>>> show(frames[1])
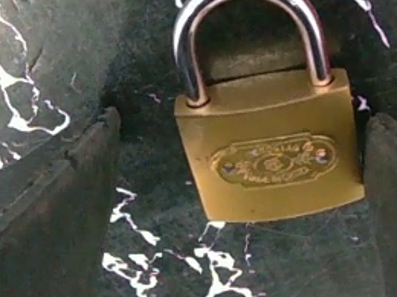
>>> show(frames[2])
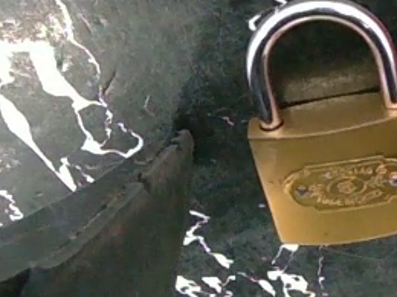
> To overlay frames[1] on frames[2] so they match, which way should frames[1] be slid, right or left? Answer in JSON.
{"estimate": "right"}
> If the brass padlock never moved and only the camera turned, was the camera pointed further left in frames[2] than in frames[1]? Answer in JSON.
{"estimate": "yes"}
